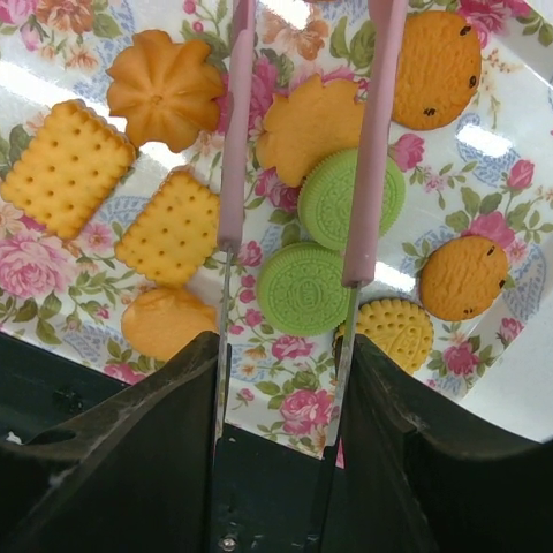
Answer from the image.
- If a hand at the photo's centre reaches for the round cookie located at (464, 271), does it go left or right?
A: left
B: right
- B
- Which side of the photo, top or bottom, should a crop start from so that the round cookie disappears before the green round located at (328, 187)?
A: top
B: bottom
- B
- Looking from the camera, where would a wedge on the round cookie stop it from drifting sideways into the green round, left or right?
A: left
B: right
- A
